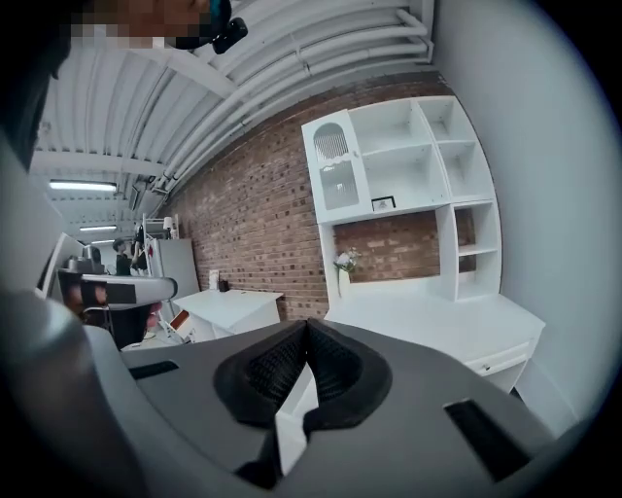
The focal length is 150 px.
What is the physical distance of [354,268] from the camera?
101.9 centimetres

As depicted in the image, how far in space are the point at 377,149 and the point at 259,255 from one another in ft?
4.26

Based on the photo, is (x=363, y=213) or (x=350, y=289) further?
(x=350, y=289)

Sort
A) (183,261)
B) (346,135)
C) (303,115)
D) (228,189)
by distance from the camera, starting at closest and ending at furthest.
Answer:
1. (346,135)
2. (303,115)
3. (228,189)
4. (183,261)

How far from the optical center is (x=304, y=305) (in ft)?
3.98

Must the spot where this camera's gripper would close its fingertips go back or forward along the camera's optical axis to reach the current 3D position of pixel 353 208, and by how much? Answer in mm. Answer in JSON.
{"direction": "forward", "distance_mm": 590}

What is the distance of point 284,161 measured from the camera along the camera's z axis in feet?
3.83

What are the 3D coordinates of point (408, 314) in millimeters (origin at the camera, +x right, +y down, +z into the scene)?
(466, 326, 582)

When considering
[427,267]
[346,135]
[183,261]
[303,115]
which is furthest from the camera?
[183,261]

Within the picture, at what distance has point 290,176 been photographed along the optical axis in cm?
115.7

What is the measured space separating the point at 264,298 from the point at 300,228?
26.34 inches

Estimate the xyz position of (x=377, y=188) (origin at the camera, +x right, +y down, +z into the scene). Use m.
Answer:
(0.429, -0.368, 0.853)

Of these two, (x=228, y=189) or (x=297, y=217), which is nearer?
(x=297, y=217)

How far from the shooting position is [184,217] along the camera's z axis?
6.417ft

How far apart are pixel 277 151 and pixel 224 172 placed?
0.76 meters

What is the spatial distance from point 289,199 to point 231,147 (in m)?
1.10

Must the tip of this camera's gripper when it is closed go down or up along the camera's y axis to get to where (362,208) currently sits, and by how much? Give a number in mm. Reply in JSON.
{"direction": "up", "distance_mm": 233}

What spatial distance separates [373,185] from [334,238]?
0.45 metres

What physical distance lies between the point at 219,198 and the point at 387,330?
1.95 meters

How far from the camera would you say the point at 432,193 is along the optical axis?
26.19 inches

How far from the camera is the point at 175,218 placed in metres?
1.91

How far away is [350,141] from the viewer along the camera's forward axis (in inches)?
26.04

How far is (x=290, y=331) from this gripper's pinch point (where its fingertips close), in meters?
0.02

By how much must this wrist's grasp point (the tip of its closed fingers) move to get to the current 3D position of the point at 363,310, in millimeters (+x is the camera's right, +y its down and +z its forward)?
(293, 292, 612)

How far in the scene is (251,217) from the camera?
135.4cm

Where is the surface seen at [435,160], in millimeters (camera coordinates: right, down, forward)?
(623, -426, 532)
